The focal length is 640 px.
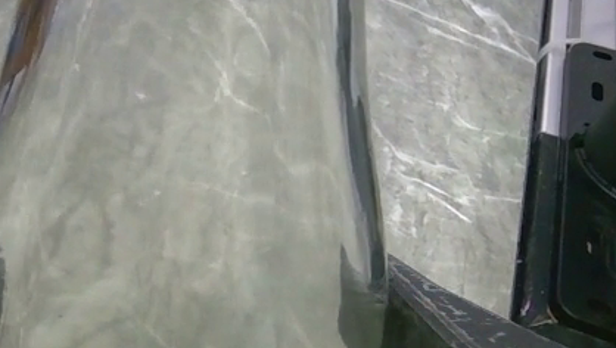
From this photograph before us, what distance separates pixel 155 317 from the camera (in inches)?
3.91

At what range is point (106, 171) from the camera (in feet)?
0.340

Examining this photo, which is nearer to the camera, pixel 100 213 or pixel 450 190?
pixel 100 213

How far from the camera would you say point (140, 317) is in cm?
9.9

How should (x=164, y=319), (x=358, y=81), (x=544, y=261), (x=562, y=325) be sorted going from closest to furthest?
1. (x=164, y=319)
2. (x=562, y=325)
3. (x=544, y=261)
4. (x=358, y=81)

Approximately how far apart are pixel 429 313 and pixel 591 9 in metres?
0.423

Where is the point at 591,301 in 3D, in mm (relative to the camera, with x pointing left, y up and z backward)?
(-121, -56, -304)

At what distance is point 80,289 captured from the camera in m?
0.098

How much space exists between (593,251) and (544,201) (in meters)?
0.034

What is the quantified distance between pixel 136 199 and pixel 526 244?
265mm

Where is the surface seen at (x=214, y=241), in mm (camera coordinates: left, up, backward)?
(16, -11, -104)

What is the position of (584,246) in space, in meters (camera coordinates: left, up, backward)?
(-0.126, -0.034, -0.322)

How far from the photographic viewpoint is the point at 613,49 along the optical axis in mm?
428

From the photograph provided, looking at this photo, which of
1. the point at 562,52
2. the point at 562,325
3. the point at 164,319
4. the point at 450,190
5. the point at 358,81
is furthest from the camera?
the point at 562,52

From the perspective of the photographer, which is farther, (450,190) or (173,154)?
(450,190)

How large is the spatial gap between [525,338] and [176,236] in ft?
0.174

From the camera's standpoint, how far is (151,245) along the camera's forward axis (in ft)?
0.332

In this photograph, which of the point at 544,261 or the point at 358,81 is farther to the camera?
the point at 358,81

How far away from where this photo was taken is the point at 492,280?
31.4 centimetres

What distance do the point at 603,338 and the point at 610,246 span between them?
0.046 metres

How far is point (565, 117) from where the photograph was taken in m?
0.383

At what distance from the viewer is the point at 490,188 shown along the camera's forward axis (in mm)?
350
